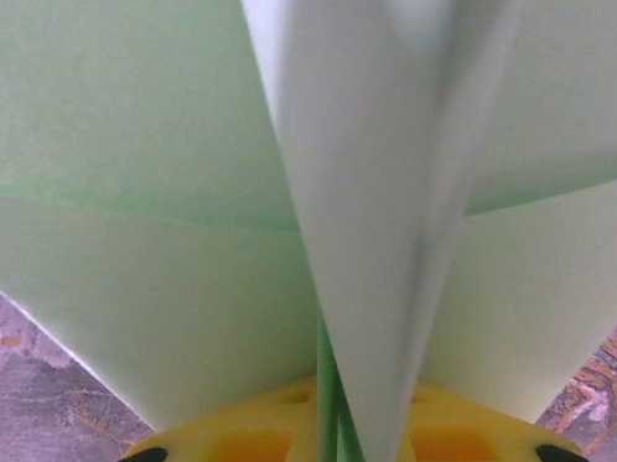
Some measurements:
Q: How far is the spot at (x=92, y=389) from me, looking through this camera?
A: 9.6 centimeters.
Q: How far is the spot at (x=191, y=68) from me, looking through this camera?
A: 6.8 centimeters.
Q: How far is the spot at (x=486, y=254) from me, looking through this camera?
A: 7.7 centimeters.
Q: How far is the spot at (x=368, y=435) from me, looking through this camera?
A: 6.9 centimeters.
Q: How far is the spot at (x=169, y=250) from me, looking through this camera?
A: 7.5 centimeters.
